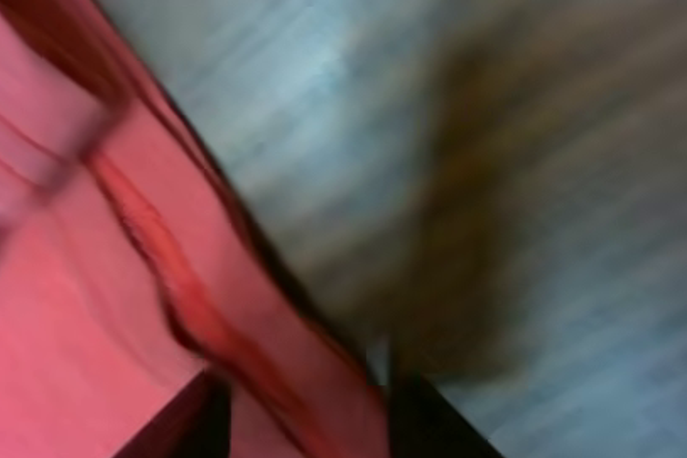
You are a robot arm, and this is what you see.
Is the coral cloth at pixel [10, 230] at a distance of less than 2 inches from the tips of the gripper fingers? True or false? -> false
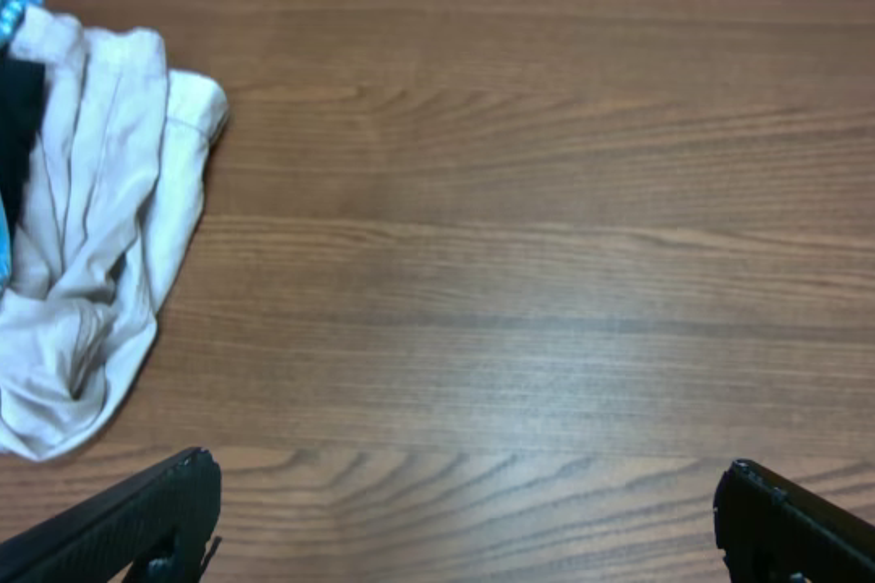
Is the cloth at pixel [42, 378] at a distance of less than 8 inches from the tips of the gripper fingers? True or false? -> false
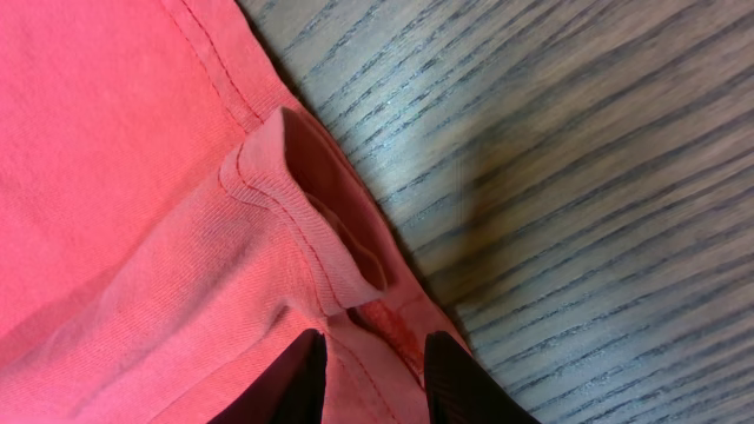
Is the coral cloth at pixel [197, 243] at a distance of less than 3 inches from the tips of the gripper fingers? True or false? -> true
